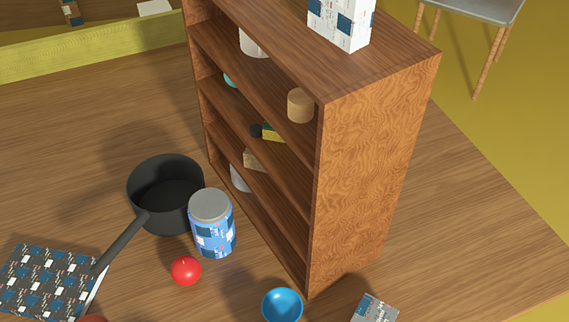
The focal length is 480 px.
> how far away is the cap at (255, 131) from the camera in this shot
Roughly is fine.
approximately 891 mm
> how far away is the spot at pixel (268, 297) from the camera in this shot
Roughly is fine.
approximately 965 mm
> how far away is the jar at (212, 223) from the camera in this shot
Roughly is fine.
approximately 936 mm
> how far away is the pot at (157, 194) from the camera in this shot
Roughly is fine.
approximately 1147 mm
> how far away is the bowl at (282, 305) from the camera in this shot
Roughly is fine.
approximately 965 mm
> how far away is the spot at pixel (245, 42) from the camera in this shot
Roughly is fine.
approximately 832 mm
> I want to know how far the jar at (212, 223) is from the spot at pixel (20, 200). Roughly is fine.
approximately 528 mm
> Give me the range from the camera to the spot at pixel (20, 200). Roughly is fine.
approximately 1139 mm
